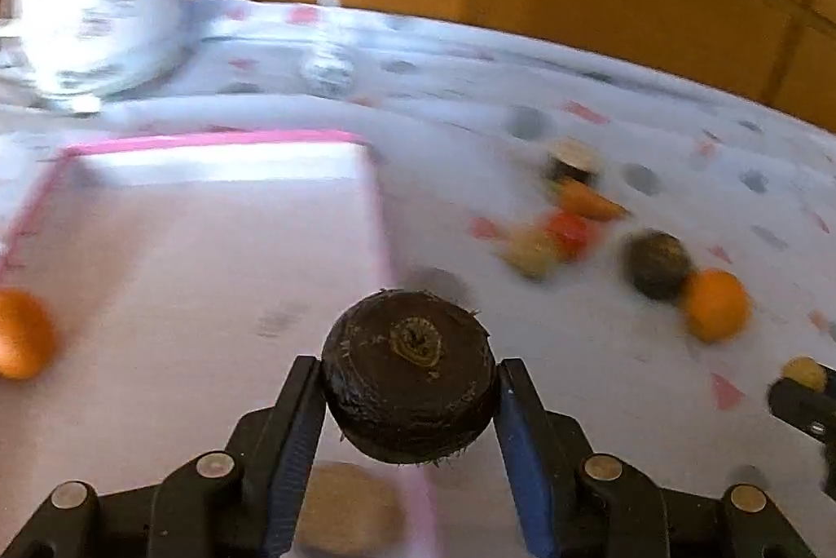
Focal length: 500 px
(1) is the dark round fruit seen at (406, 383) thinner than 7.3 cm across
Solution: Yes
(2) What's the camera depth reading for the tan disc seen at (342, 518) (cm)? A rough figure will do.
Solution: 13 cm
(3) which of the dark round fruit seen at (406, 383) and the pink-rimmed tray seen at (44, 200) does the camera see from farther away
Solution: The pink-rimmed tray
